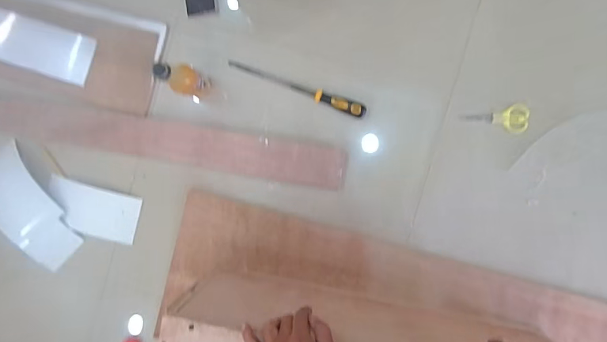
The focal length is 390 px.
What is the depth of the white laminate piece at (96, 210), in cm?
86.9
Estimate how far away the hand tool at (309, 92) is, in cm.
81.1
